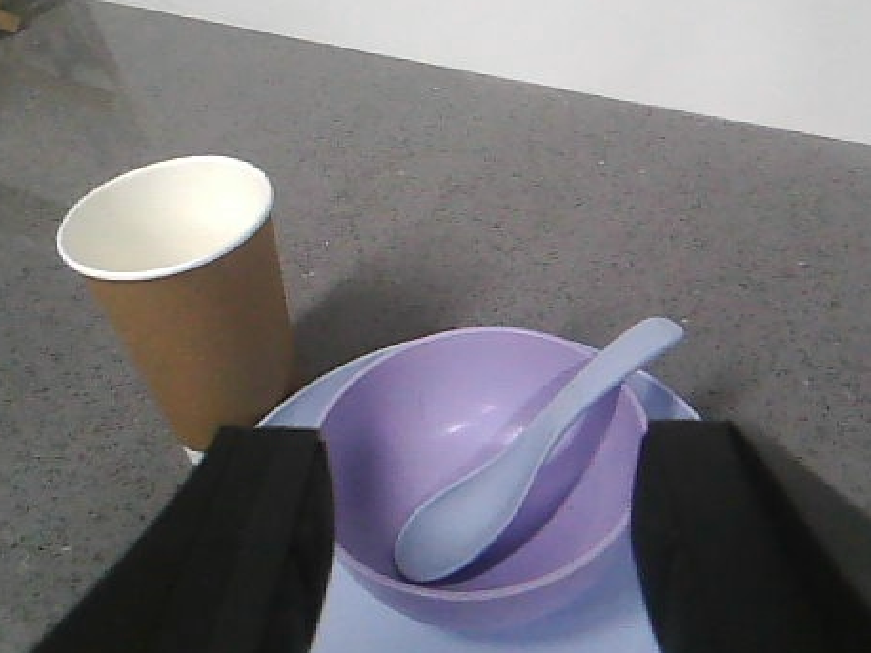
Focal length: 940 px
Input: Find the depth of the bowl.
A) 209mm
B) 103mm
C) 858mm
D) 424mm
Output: D
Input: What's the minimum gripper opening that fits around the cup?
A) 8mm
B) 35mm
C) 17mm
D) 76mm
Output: D
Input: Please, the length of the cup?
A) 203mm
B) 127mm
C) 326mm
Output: B
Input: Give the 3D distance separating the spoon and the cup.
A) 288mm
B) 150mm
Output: B
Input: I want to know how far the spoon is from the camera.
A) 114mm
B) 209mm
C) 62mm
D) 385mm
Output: D
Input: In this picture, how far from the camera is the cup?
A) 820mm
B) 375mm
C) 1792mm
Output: B
